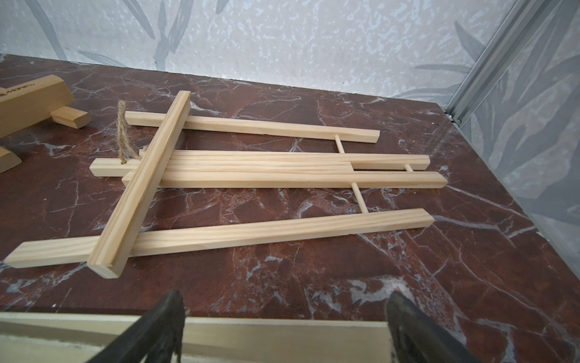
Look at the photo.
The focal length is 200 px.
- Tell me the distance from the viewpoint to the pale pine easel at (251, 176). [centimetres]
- From the lens, the pale pine easel at (251, 176) is about 22cm away.
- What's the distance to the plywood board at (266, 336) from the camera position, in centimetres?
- The depth at the plywood board at (266, 336) is 14cm.
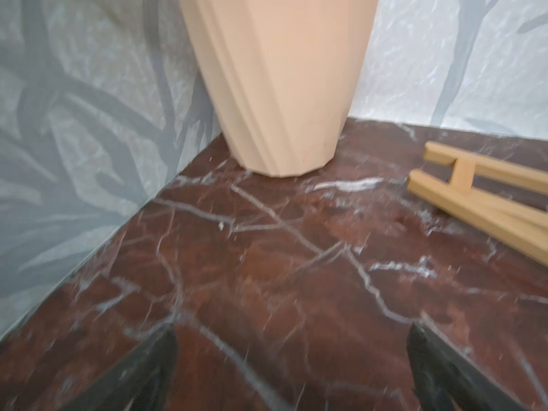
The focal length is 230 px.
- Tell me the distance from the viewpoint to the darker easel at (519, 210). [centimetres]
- From the lens, the darker easel at (519, 210) is about 21cm away.
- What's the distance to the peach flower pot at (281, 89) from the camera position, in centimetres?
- The depth at the peach flower pot at (281, 89) is 20cm.
